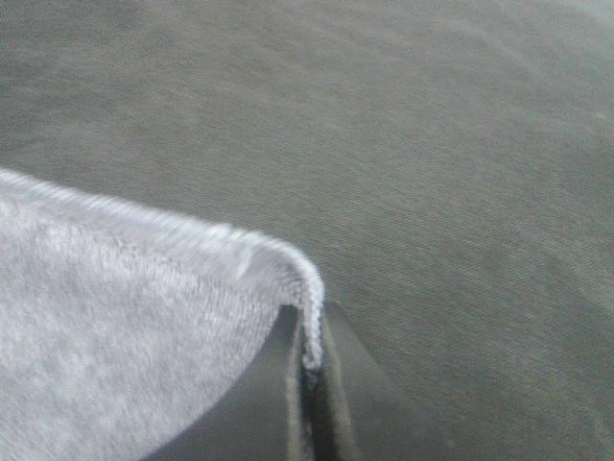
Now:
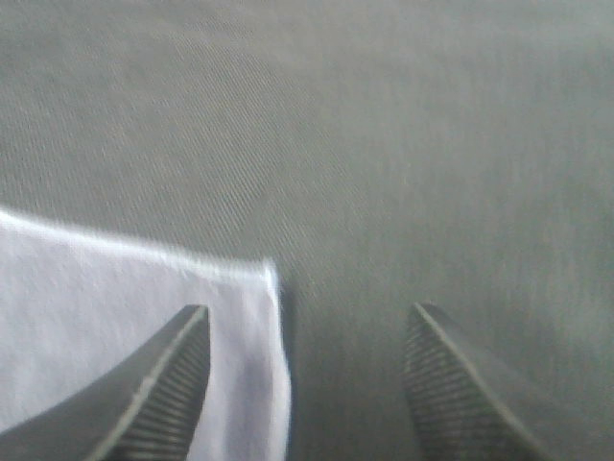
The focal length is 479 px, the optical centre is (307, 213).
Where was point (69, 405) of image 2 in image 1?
on the gripper
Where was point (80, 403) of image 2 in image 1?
on the gripper
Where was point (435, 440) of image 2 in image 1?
on the gripper
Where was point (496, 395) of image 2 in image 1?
on the gripper
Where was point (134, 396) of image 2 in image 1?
on the gripper
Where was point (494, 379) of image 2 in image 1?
on the gripper
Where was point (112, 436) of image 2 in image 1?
on the gripper
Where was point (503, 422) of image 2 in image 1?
on the gripper
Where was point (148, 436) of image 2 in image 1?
on the gripper
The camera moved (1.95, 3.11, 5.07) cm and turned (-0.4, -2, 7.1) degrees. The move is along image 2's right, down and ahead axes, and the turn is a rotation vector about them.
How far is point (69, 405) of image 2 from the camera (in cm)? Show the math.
Same point in image 1: it moves with the camera, so can't triangulate
Estimated depth ≈ 7.4 cm
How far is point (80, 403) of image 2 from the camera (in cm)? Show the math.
Same point in image 1: it moves with the camera, so can't triangulate
Estimated depth ≈ 7.5 cm
